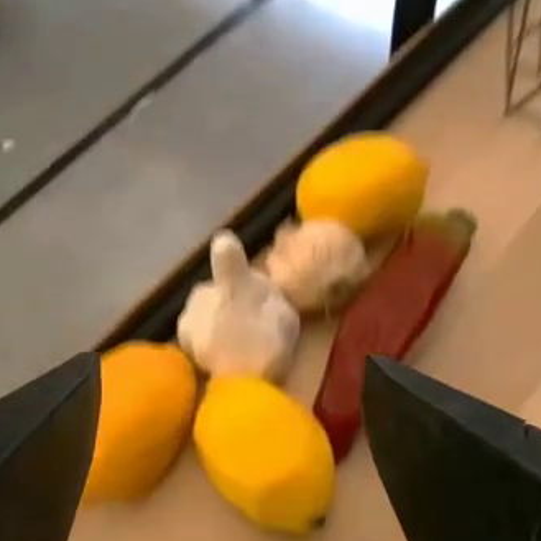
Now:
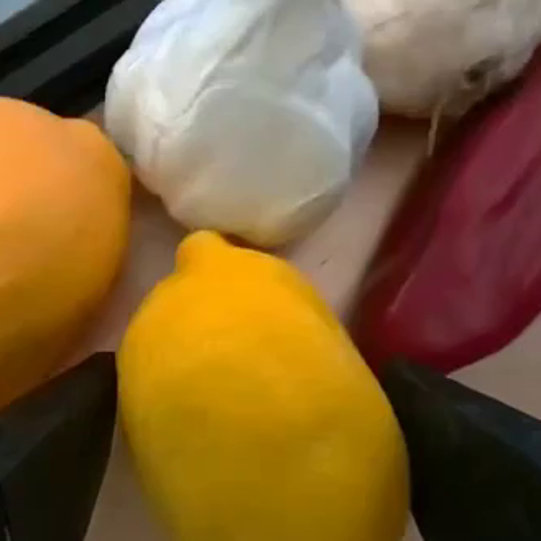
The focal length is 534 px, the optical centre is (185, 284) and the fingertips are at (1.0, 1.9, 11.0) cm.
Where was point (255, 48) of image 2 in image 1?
[228, 304]
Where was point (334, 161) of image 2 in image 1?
[272, 340]
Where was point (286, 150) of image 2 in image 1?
[251, 340]
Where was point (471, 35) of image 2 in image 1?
[325, 275]
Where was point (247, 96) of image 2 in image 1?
[230, 323]
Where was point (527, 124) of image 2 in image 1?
[365, 306]
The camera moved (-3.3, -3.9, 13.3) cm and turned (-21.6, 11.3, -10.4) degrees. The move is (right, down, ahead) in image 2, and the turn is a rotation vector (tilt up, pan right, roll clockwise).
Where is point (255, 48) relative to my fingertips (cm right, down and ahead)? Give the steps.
In image 1: (228, 304)
Lens distortion: small
Without the rotation = (228, 304) rotated by (21.6, -11.3, 10.4) degrees = (136, 94)
Parallax in x = 136 - 255 = -119 px
Pixels from centre = 136 - 185 = -49 px
Depth = (focal length · move right - pixels from centre · move ahead) / parallax = (534 · (-3.3) - (-49) · 13.3) / (-119) = (-1762.2 - (-651.7)) / (-119) = -1110.5 / (-119) = 9.3 cm
Right of the camera = (x - centre x) · depth / focal length = (255 - 185) · 9.3 / 534 = 1.2 cm
Down from the camera = (y - centre y) · depth / focal length = (48 - 284) · 9.3 / 534 = -4.1 cm
Offset = (right, down, depth) - fingertips = (1.2, -4.1, 9.3) - (1.0, 1.9, 11.0) = (0.2, -6.0, -1.7) cm
Between the fingers? no
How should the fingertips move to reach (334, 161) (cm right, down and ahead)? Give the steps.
In image 1: (272, 340)
Lens distortion: small
Without the rotation = (272, 340) rotated by (21.6, -11.3, 10.4) degrees = (173, 141)
Parallax in x = 173 - 334 = -161 px
Pixels from centre = 173 - 185 = -12 px
Depth = (focal length · move right - pixels from centre · move ahead) / parallax = (534 · (-3.3) - (-12) · 13.3) / (-161) = (-1762.2 - (-159.6)) / (-161) = -1602.6 / (-161) = 10.0 cm
Right of the camera = (x - centre x) · depth / focal length = (334 - 185) · 10.0 / 534 = 2.8 cm
Down from the camera = (y - centre y) · depth / focal length = (161 - 284) · 10.0 / 534 = -2.3 cm
Offset = (right, down, depth) - fingertips = (2.8, -2.3, 10.0) - (1.0, 1.9, 11.0) = (1.8, -4.2, -1.0) cm
Between the fingers? no
